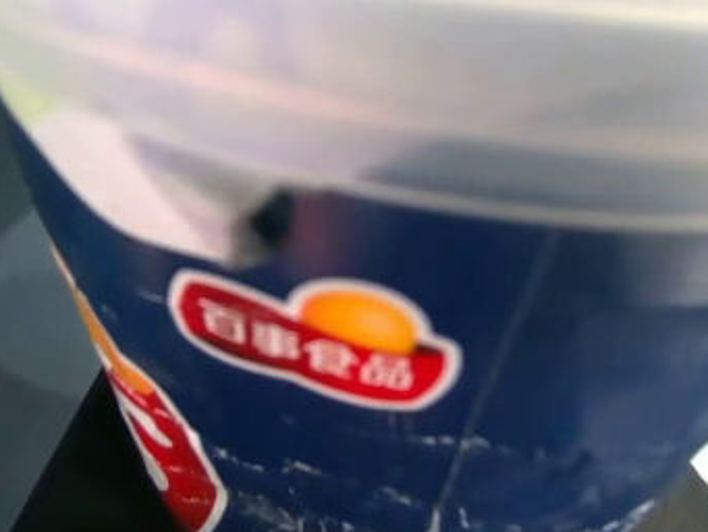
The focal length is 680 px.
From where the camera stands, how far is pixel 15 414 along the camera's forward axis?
0.848ft

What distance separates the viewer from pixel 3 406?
259mm

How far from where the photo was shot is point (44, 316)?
0.939 feet

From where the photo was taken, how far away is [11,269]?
0.294 meters
